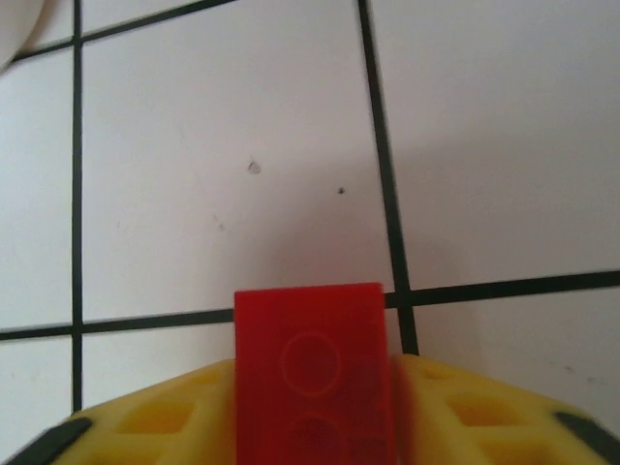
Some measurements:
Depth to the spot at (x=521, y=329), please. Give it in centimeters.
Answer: 9.0 cm
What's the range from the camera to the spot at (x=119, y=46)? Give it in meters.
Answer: 0.130 m
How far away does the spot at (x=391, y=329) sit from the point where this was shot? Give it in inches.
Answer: 3.8 in
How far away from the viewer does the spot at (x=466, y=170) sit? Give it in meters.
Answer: 0.098 m
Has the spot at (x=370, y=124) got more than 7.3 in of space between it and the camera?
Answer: no
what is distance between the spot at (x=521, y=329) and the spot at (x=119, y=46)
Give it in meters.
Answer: 0.150 m
